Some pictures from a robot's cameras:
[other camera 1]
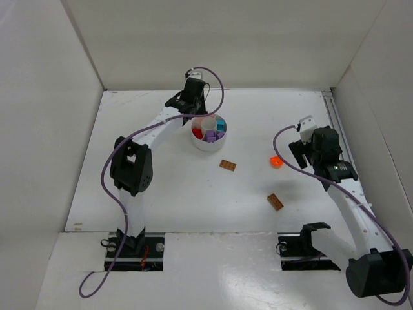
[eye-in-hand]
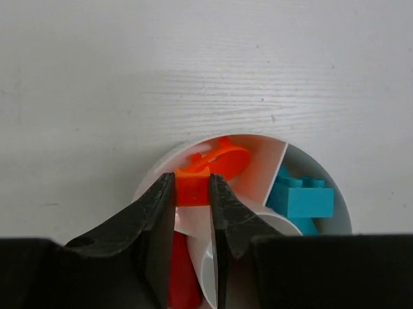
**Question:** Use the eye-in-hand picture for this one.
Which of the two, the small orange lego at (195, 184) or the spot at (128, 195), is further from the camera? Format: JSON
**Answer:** {"estimate": "spot at (128, 195)"}

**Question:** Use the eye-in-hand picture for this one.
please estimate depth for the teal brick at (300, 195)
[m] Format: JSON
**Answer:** {"estimate_m": 0.206}

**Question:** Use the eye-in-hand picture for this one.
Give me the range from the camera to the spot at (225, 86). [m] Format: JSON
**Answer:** {"estimate_m": 0.287}

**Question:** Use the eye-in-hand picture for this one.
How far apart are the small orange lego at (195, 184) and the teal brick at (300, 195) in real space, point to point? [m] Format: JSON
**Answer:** {"estimate_m": 0.091}

